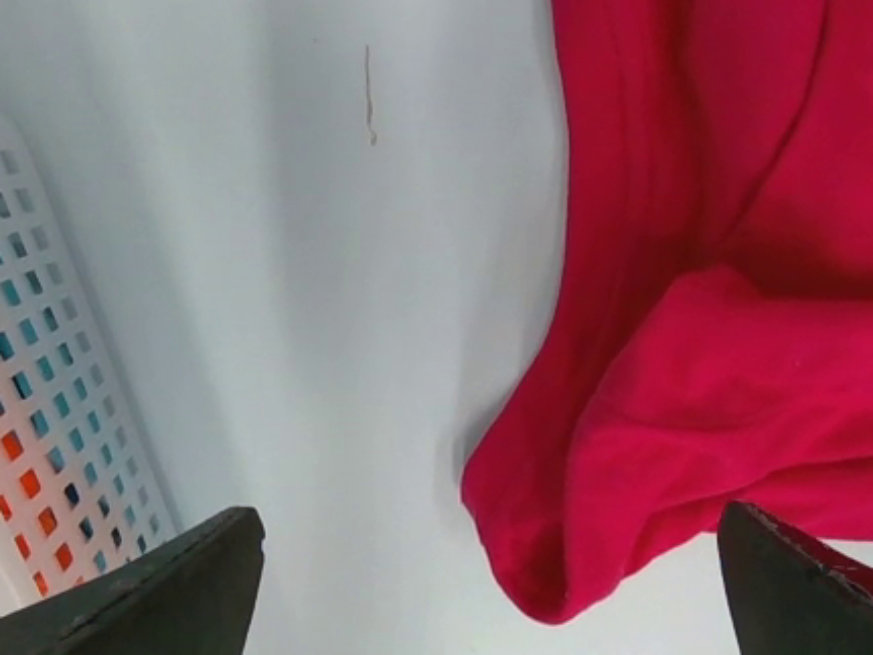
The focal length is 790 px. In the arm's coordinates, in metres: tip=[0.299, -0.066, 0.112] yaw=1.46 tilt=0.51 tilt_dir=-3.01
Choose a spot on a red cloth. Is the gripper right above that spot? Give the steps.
Red cloth: pixel (847, 305)
Where the gripper would land: (533, 361)
Error right in the picture ≈ 0.080 m
Error up in the picture ≈ 0.027 m
Picture right, in the arm's axes = (cos(yaw), sin(yaw)) = (cos(1.46), sin(1.46)) = (0.111, 0.994)
Picture up, in the arm's axes = (-sin(yaw), cos(yaw)) = (-0.994, 0.111)
Move = error right × picture right + error up × picture up = 0.080 × (0.111, 0.994) + 0.027 × (-0.994, 0.111) = (-0.018, 0.083) m
Goal = tip + move = (0.299, -0.066) + (-0.018, 0.083) = (0.281, 0.017) m
Length of the move = √((-0.018)² + 0.083²) = 0.085 m
Lined up (within 0.02 m)? 0.085 ≥ 0.02, so no
